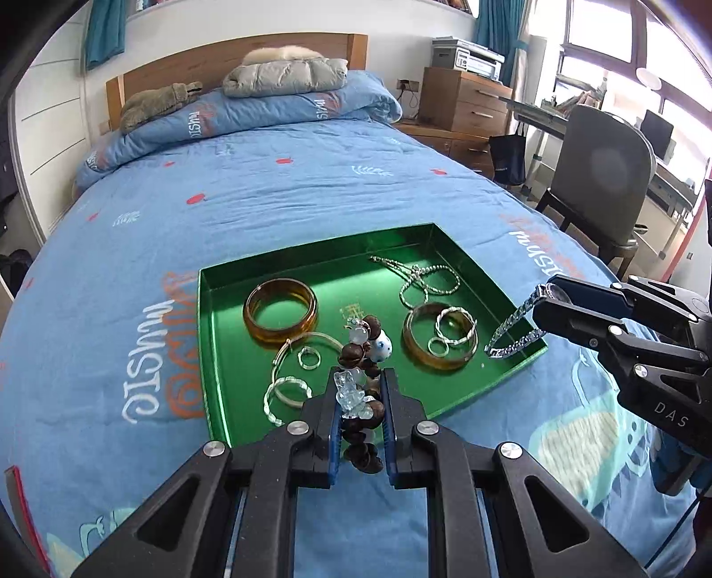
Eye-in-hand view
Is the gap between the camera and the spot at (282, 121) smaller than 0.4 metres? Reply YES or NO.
NO
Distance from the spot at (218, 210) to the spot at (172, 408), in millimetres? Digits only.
351
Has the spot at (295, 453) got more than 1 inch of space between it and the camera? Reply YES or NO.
YES
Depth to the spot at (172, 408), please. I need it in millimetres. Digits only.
184
